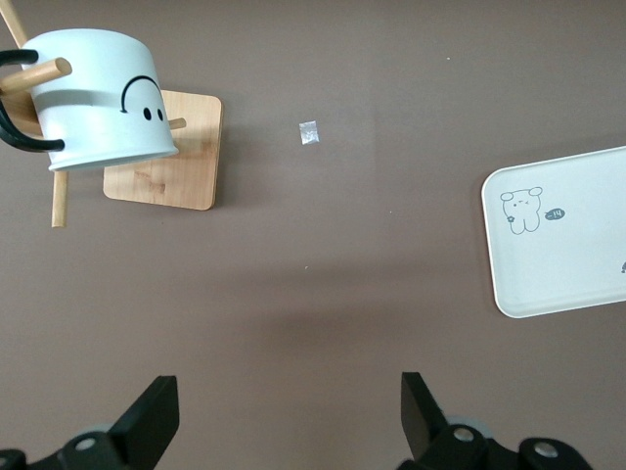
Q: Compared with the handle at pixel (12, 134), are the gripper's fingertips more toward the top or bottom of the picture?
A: bottom
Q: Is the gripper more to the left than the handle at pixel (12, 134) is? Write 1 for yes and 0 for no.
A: 0
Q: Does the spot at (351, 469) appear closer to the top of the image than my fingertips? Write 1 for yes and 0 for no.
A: 0
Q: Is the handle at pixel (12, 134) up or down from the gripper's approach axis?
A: up
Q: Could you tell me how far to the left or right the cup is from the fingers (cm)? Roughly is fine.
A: left by 13
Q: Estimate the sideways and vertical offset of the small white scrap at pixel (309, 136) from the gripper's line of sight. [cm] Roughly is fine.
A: right by 0 and up by 17
